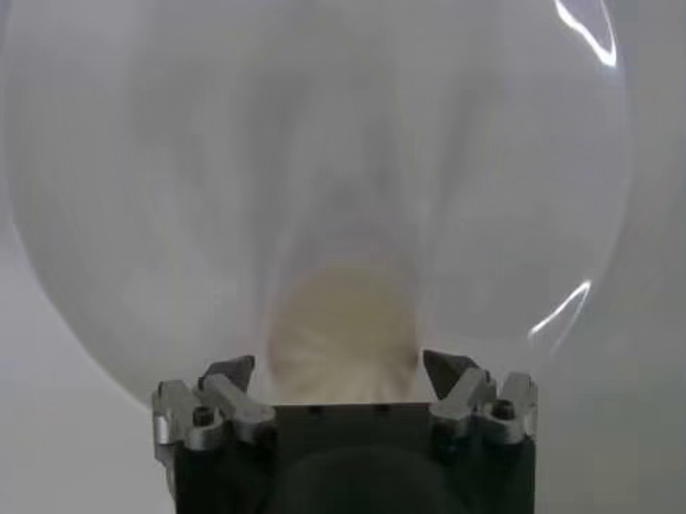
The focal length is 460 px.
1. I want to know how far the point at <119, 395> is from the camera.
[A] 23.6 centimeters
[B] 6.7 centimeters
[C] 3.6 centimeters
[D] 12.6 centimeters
A
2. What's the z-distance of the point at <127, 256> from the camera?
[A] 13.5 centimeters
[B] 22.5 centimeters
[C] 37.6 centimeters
B
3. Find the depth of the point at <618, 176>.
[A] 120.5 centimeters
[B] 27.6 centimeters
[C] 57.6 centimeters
B
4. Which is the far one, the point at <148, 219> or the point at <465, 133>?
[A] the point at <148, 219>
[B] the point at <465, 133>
B
